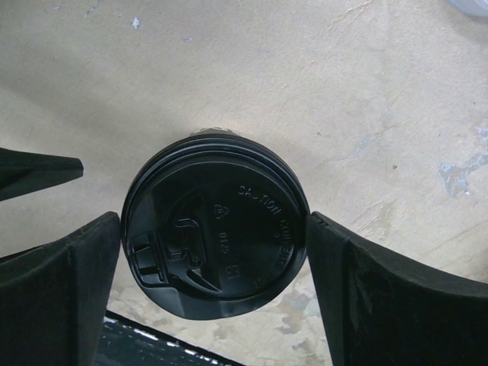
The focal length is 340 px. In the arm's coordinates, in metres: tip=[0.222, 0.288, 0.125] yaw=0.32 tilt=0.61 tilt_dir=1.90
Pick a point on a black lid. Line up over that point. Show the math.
Black lid: pixel (215, 210)
Spot straight below the gripper: (212, 218)
Gap right in the picture ≈ 0.002 m
Gap up in the picture ≈ 0.006 m
Picture right, in the arm's axes = (cos(yaw), sin(yaw)) = (cos(0.32), sin(0.32)) = (0.949, 0.315)
Picture up, in the arm's axes = (-sin(yaw), cos(yaw)) = (-0.315, 0.949)
Move = gap right × picture right + gap up × picture up = 0.002 × (0.949, 0.315) + 0.006 × (-0.315, 0.949) = (0.000, 0.006) m
Target = tip + move = (0.222, 0.288) + (0.000, 0.006) = (0.222, 0.294) m
Length of the move = √(0.000² + 0.006²) = 0.006 m
Lined up already (within 0.02 m)? 0.006 < 0.02, so yes
